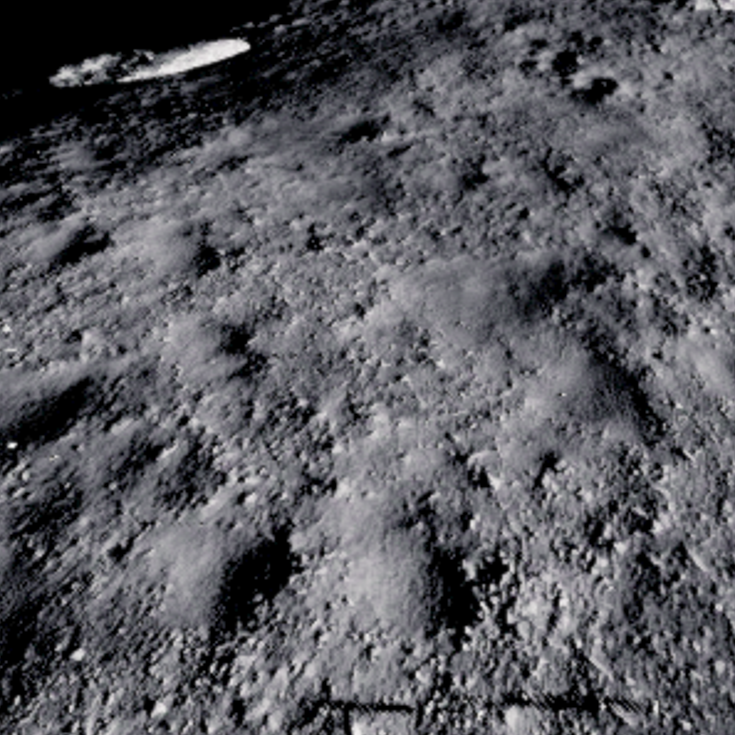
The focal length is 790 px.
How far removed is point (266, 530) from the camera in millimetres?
4750

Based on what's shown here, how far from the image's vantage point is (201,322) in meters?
6.49

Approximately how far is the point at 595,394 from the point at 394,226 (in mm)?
3107

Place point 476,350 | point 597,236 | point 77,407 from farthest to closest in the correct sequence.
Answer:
point 597,236
point 476,350
point 77,407

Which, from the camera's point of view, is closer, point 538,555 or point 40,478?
point 538,555

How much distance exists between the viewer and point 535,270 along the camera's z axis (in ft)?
24.0

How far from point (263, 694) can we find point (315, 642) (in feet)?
1.13

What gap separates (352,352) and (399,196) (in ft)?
9.83

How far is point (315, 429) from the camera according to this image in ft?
18.0

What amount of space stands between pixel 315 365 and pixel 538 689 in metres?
2.91

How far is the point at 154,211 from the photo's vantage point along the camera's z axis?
809 cm

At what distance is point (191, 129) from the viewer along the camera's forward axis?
33.1 feet

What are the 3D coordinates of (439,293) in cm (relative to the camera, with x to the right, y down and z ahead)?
(66, -68, 700)

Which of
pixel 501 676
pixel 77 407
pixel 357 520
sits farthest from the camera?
pixel 77 407

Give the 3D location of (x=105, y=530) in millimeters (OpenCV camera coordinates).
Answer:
(-1405, 878, 4751)

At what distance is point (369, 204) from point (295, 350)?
281 centimetres

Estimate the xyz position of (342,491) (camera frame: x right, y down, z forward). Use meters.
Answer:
(-0.12, 0.74, 5.01)

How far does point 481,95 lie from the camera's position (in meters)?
11.3

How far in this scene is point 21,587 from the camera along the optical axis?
444 centimetres

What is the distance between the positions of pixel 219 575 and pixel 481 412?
6.94 ft

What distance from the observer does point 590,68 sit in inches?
492

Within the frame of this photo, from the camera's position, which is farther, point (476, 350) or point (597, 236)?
point (597, 236)
